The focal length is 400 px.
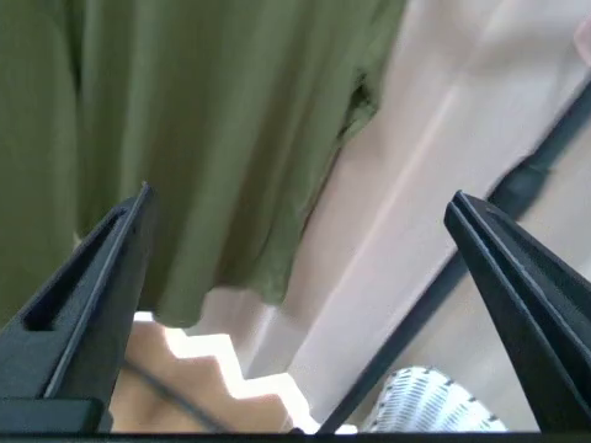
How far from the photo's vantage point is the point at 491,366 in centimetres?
59.0

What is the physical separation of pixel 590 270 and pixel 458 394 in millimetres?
279

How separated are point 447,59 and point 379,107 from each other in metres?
0.106

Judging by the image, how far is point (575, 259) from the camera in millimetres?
626

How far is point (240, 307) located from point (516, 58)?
0.721 meters

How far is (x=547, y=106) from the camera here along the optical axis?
1.723 feet

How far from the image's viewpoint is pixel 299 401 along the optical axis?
37.51 inches

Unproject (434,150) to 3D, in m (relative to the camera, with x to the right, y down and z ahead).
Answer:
(0.206, -0.105, 0.604)

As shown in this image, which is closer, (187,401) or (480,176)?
(480,176)

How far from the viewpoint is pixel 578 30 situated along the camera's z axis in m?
0.475

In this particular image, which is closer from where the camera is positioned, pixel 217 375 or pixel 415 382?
pixel 415 382

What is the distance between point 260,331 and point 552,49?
779mm

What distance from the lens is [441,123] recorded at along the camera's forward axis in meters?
0.579

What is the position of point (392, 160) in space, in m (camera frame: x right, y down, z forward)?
(0.151, -0.095, 0.634)

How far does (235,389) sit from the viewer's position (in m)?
0.876

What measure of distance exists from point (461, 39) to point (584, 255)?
14.95 inches

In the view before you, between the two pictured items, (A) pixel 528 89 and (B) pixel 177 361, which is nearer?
(A) pixel 528 89

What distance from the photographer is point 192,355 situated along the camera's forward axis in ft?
2.949

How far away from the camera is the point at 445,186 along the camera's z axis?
2.058ft

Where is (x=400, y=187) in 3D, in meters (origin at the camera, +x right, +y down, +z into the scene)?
(0.170, -0.055, 0.654)

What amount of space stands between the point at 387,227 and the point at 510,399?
0.311m
